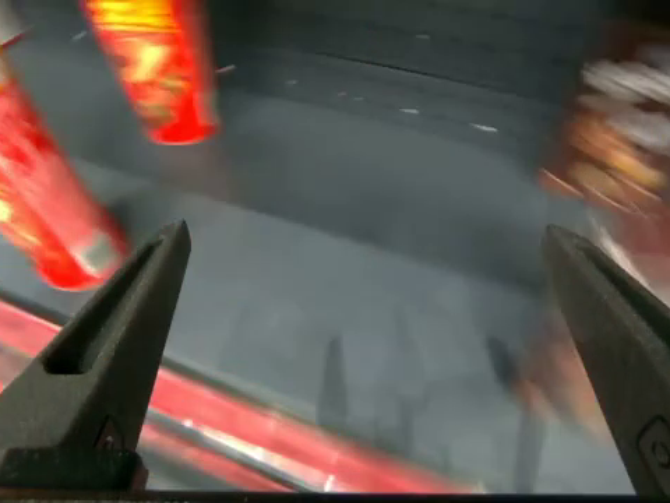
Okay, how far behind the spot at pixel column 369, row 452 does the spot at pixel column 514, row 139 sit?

~134 mm

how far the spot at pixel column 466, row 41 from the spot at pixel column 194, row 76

~240 mm

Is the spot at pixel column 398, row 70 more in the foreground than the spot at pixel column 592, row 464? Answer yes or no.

No

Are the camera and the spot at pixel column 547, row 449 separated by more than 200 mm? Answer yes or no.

Yes

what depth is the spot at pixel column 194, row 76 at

~392 mm

